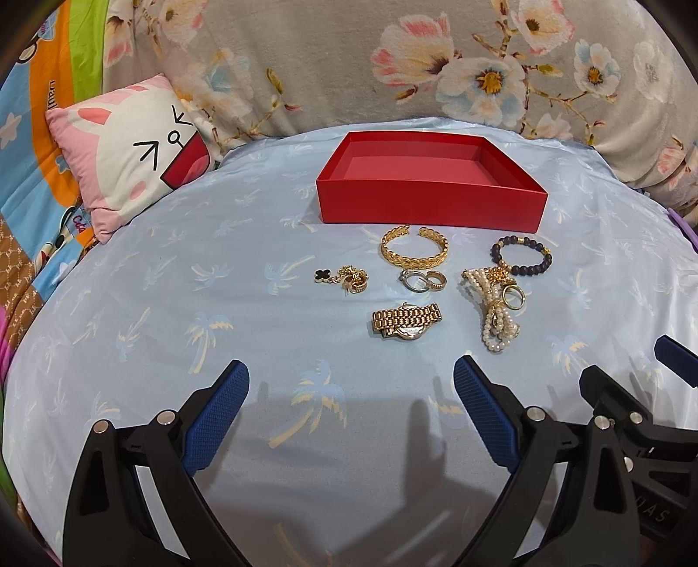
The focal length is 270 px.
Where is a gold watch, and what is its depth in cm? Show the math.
Position in the image: (406, 320)
Opposite edges: (407, 303), (407, 339)
Span in the image = 339 − 303 = 36 px
Real span ≈ 2.3 cm
Depth = focal length × real span / span in the image = 270 × 2.3 / 36 = 17.2 cm
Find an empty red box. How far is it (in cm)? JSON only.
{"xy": [430, 205], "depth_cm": 23.7}
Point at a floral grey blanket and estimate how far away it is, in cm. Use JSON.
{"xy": [436, 65], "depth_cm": 40.5}
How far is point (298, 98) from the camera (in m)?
0.492
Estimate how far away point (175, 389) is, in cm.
14.2
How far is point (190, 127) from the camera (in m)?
0.477
